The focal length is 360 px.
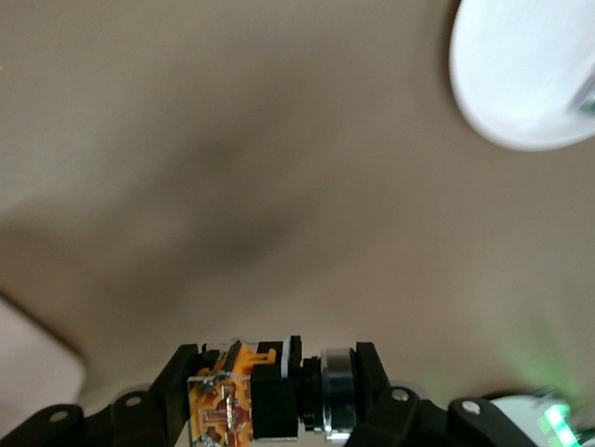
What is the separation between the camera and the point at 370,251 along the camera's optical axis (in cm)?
39.2

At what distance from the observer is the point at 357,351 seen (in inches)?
5.71

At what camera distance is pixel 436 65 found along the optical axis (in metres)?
0.295

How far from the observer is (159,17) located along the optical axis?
0.271 meters

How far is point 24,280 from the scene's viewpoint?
15.59 inches

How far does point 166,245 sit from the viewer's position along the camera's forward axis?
0.378 metres

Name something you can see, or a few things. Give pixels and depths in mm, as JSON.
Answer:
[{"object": "switch", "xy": [270, 397], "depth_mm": 130}]

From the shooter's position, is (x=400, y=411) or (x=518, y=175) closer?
(x=400, y=411)

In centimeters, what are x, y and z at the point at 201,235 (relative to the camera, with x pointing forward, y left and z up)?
(37.3, 9.8, -1.3)

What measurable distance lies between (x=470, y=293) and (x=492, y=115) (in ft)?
0.715

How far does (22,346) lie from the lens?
0.391 meters

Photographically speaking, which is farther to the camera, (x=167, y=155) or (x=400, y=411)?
(x=167, y=155)

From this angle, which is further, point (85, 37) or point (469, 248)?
point (469, 248)

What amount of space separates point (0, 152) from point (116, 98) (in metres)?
0.122

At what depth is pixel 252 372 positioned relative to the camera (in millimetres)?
135

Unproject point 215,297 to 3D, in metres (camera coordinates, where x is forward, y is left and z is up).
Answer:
(0.418, 0.094, -0.085)

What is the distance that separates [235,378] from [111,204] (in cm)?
27.9

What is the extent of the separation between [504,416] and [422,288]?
33.4cm
